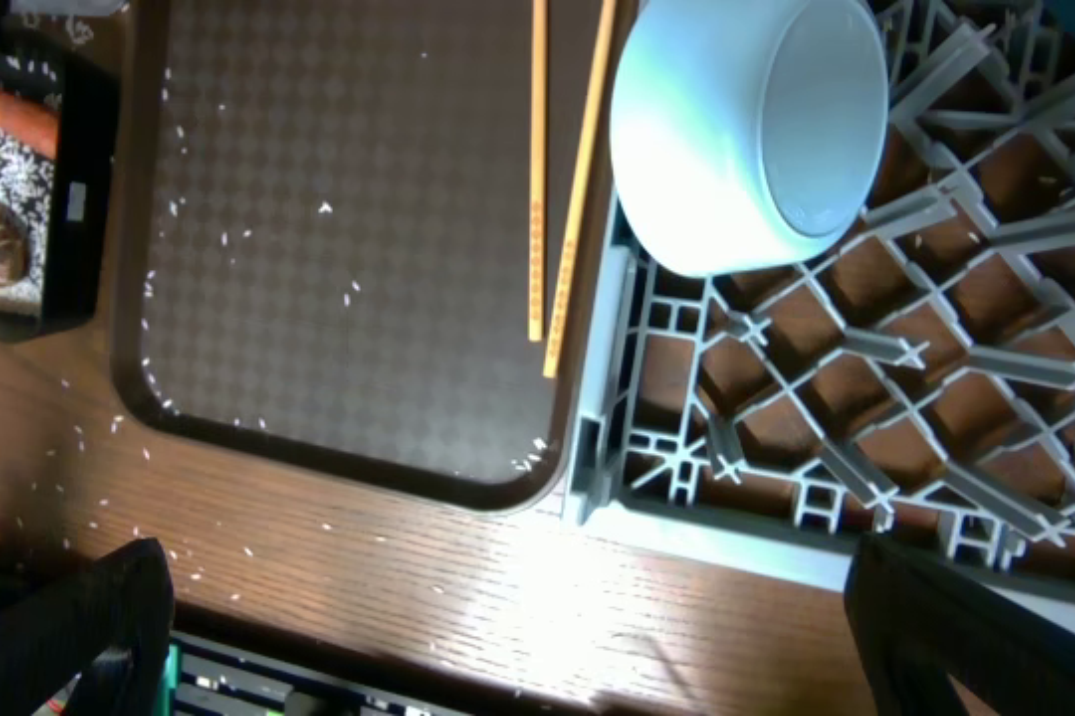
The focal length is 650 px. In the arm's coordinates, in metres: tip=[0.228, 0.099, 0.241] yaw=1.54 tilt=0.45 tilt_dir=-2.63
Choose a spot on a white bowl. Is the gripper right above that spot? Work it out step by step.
White bowl: pixel (743, 130)
Going straight down, the gripper lands at: (633, 402)
Offset right in the picture: about 0.041 m
Offset up in the picture: about 0.100 m
Picture right, in the arm's axes = (cos(yaw), sin(yaw)) = (cos(1.54), sin(1.54)) = (0.031, 1.000)
Picture up, in the arm's axes = (-sin(yaw), cos(yaw)) = (-1.000, 0.031)
Move = offset right * picture right + offset up * picture up = 0.041 * (0.031, 1.000) + 0.100 * (-1.000, 0.031) = (-0.099, 0.044) m
New position = tip + move = (0.228, 0.099) + (-0.099, 0.044) = (0.129, 0.143) m
Distance to move = sqrt((-0.099)^2 + 0.044^2) = 0.108 m
Lined up (within 0.02 m)? 0.108 >= 0.02, so no
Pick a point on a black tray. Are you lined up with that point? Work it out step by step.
Black tray: pixel (76, 199)
Going straight down, the gripper lands at: (633, 402)
Offset right in the picture: about -0.333 m
Offset up in the picture: about 0.114 m
Picture right, in the arm's axes = (cos(yaw), sin(yaw)) = (cos(1.54), sin(1.54)) = (0.031, 1.000)
Picture up, in the arm's axes = (-sin(yaw), cos(yaw)) = (-1.000, 0.031)
Move = offset right * picture right + offset up * picture up = -0.333 * (0.031, 1.000) + 0.114 * (-1.000, 0.031) = (-0.124, -0.329) m
New position = tip + move = (0.228, 0.099) + (-0.124, -0.329) = (0.104, -0.230) m
Distance to move = sqrt((-0.124)^2 + (-0.329)^2) = 0.352 m
Lined up (within 0.02 m)? 0.352 >= 0.02, so no
